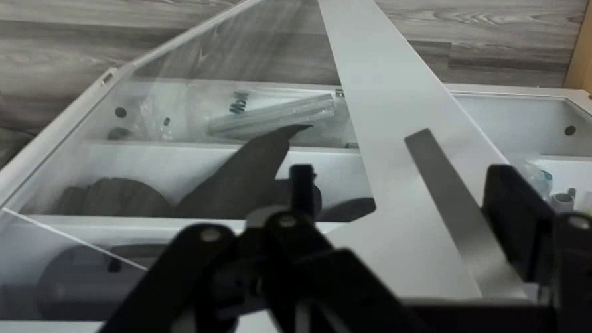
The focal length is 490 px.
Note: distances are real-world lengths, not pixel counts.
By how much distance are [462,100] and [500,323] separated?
4.085 feet

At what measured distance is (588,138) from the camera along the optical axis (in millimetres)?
1193

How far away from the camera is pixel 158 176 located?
0.98 meters

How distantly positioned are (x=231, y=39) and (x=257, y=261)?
1.20 meters

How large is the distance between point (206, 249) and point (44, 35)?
1.40 metres

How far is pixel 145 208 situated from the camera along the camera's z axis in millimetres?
906

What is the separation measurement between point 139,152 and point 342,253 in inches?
36.45

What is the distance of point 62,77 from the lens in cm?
134.9

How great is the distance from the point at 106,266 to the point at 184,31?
775 millimetres

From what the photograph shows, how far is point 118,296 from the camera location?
2.226 feet

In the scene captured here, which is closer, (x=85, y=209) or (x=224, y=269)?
(x=224, y=269)

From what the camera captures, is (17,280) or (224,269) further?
(17,280)

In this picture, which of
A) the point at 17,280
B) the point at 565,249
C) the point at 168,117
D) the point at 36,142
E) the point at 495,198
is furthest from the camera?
the point at 168,117

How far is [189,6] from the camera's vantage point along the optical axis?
126.3 cm

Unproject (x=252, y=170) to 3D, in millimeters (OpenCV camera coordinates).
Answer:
(-84, 7, 951)

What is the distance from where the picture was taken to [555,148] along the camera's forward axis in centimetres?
131.8

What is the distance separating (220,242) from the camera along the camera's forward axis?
0.11 metres

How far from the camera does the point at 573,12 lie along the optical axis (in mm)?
1287

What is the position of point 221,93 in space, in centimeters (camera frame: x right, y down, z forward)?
(-18.9, -18.5, 123.4)

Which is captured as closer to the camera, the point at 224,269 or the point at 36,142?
the point at 224,269

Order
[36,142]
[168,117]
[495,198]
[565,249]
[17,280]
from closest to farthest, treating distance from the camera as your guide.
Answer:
[565,249] < [495,198] < [17,280] < [36,142] < [168,117]

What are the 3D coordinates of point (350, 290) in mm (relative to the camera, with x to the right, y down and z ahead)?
(10, 23, 91)

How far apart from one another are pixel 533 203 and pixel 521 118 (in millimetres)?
1274
